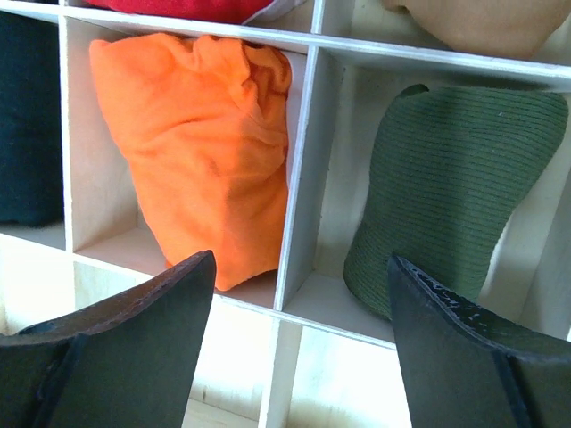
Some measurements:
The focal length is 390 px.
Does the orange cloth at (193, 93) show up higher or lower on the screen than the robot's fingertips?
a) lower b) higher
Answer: b
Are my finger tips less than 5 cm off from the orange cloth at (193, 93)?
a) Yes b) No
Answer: b
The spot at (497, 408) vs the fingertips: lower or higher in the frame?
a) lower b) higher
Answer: a
